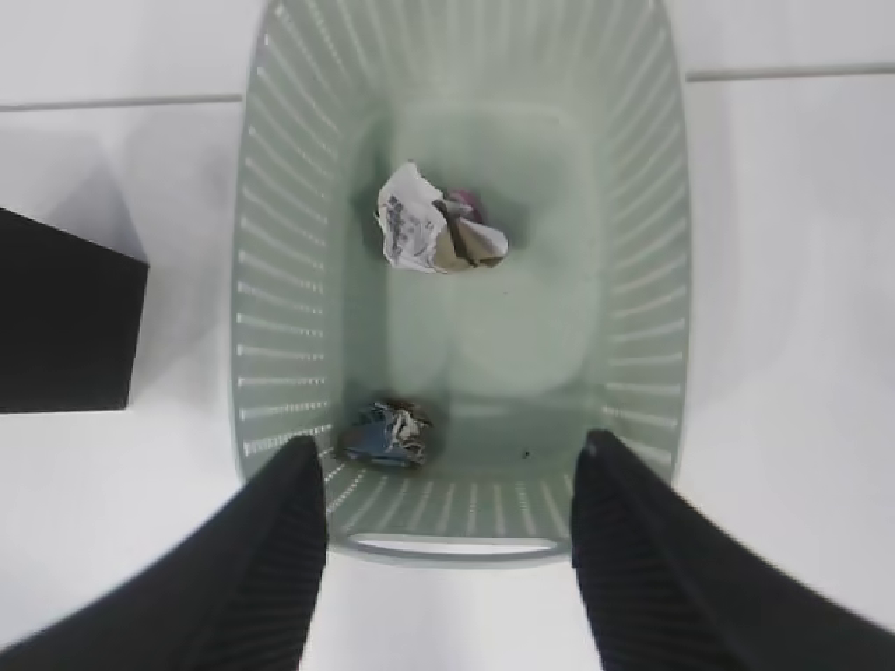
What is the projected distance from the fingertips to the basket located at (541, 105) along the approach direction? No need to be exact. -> approximately 24 cm
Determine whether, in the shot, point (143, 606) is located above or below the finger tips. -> below
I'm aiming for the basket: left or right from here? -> right
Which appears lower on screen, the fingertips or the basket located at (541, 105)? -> the fingertips
